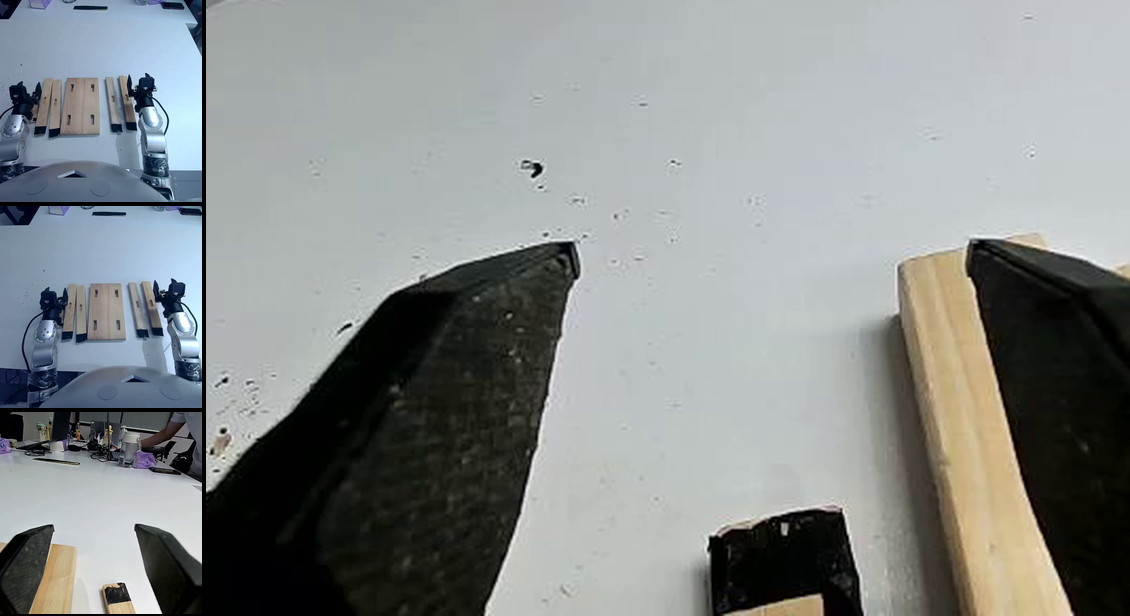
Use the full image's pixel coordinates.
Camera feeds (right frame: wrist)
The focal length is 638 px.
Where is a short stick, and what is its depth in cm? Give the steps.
Pixel: (780, 612)
Edges: (712, 607), (857, 594)
Size in pixels = sqrt((857 - 712)^2 + (607 - 594)^2) = 146 px
Real size: about 2.5 cm
Depth = focal length * real size / size in pixels = 638 * 2.5 / 146 = 10.9 cm
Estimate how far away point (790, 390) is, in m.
0.156
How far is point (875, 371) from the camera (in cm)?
15.8
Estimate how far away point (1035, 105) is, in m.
0.245
